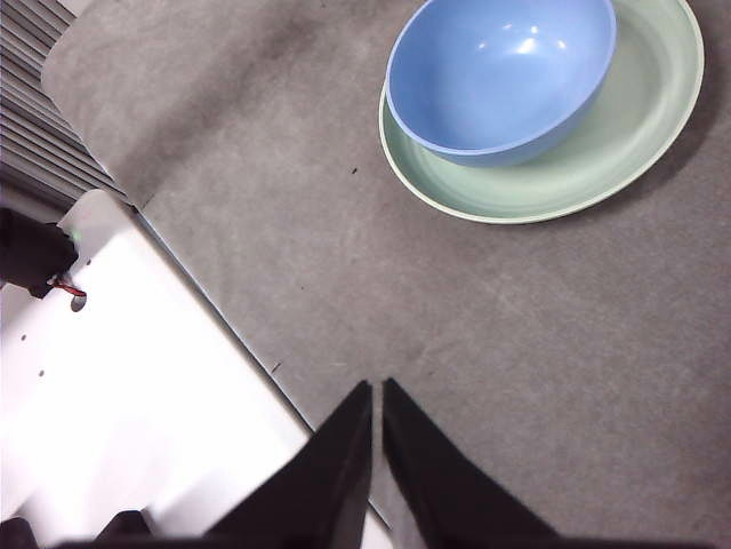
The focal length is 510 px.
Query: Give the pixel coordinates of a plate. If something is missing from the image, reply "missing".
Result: (616, 149)
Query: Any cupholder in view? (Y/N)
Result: N.
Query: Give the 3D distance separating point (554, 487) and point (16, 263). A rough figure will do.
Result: 18 inches.
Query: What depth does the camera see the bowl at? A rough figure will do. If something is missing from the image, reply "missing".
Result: 14 inches.
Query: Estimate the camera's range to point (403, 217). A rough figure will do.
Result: 14 inches.
